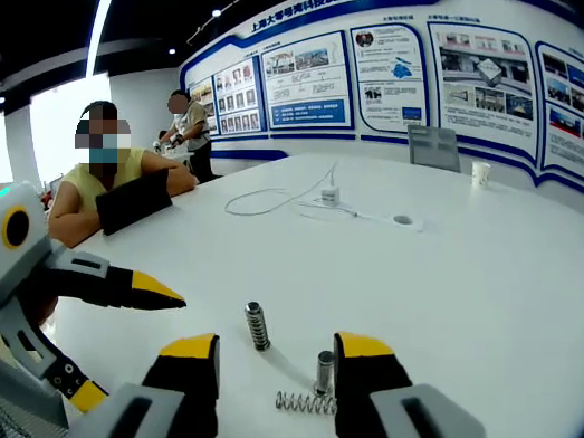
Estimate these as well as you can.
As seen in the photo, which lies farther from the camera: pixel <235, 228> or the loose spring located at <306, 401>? pixel <235, 228>
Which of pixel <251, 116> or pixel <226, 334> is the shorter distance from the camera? pixel <226, 334>
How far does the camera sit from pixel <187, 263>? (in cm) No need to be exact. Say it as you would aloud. thirty-five centimetres
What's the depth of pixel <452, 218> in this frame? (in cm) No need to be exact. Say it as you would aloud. forty-two centimetres
